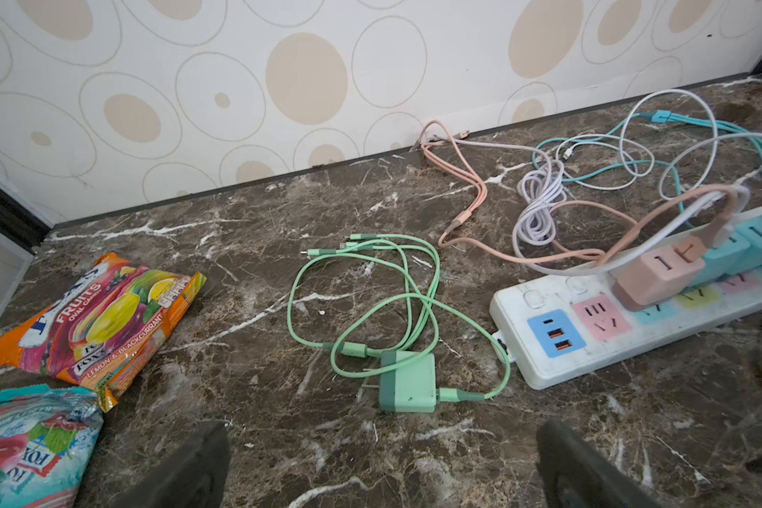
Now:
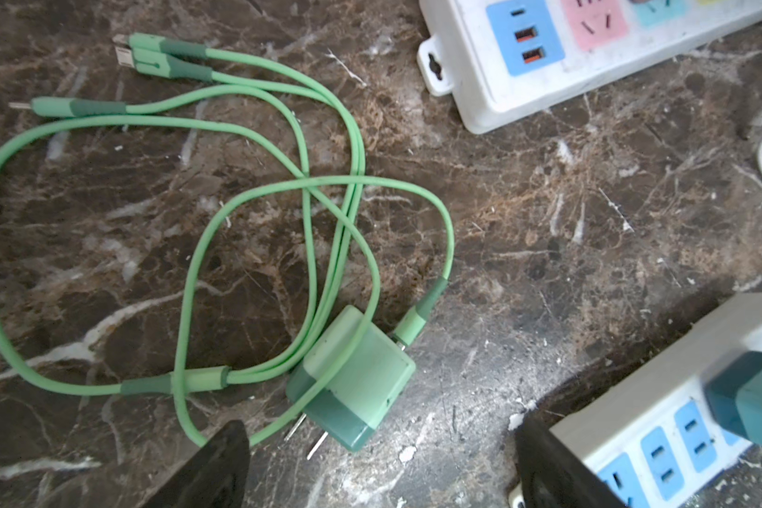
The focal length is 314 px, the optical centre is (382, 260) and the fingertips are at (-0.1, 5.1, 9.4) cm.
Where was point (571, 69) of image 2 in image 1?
[593, 352]
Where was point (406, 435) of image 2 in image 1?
out of view
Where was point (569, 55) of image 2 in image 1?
[589, 344]
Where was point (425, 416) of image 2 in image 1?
out of view
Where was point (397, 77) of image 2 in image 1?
[479, 351]
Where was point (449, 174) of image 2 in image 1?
[521, 416]
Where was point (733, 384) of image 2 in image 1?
out of view
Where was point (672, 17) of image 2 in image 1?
[666, 317]
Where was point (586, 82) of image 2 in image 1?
[610, 358]
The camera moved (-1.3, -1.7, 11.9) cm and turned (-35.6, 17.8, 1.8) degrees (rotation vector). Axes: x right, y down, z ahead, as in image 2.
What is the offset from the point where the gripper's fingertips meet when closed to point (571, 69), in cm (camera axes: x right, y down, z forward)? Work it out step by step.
Same point in image 1: (593, 352)
Lens distortion: small
Without the rotation = (593, 352) rotated by (35.6, -17.8, -1.8) degrees = (473, 145)
Parallax in x = 473 − 571 = -98 px
Pixels from centre = 473 − 382 = 91 px
Depth = (focal length × move right − pixels from centre × move ahead) / parallax = (314 × (-1.3) − 91 × 11.9) / (-98) = (-408.2 − 1082.9) / (-98) = -1491.1 / (-98) = 15.2 cm
Right of the camera ≈ 9.2 cm
Down from the camera ≈ -8.7 cm
From the fingertips = (right, down, depth) − fingertips = (9.2, -8.7, 15.2) − (-0.1, 5.1, 9.4) = (9.3, -13.8, 5.8) cm
Between the fingers? no
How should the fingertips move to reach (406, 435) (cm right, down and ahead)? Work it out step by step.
Same point in image 1: out of view, so can't triangulate
Estimated depth ≈ 16.3 cm
Right of the camera ≈ 1.2 cm
Down from the camera ≈ 8.5 cm
From the fingertips = (right, down, depth) − fingertips = (1.2, 8.5, 16.3) − (-0.1, 5.1, 9.4) = (1.3, 3.4, 6.9) cm
Between the fingers? no
